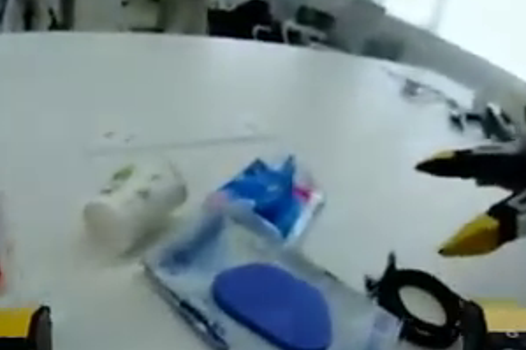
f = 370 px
(1) Identify which is larger in the physical world, the cup or the blue tissue pack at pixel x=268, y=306.
Solution: blue tissue pack
(2) I need the cup at the blue tissue pack. Do I move it left or right in the picture?
Solution: right
(3) To get to the blue tissue pack, does the cup need to travel up or down in the frame?
Solution: down
